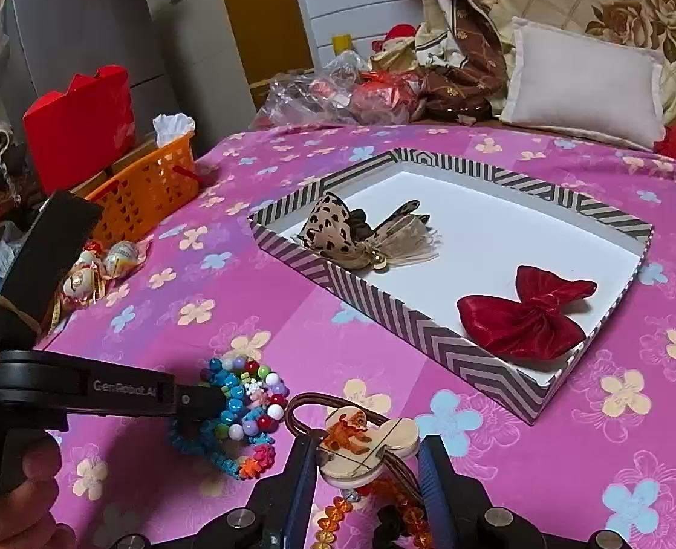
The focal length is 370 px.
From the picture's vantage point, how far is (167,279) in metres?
0.408

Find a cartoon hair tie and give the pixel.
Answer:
(358,444)

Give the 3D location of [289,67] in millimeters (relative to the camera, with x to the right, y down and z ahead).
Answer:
(-192, -807, 1272)

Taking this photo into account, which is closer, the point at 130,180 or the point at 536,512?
the point at 536,512

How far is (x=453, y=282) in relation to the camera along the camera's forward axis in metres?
0.281

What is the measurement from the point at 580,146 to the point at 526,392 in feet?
1.759

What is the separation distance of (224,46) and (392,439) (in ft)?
5.594

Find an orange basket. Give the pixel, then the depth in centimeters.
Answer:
[146,188], 55.4 centimeters

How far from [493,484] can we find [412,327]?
0.341ft

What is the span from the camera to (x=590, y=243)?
286 mm

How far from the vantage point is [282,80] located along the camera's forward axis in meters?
0.878

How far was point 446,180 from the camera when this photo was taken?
16.99 inches

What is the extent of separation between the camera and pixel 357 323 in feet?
0.878

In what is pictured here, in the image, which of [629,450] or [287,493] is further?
[629,450]

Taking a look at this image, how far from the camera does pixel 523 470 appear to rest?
0.493 ft

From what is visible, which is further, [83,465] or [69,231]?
[83,465]

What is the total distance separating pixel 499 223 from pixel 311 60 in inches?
46.54

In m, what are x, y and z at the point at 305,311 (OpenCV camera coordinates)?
(-0.026, 0.029, 0.294)

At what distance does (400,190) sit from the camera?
43.9 centimetres
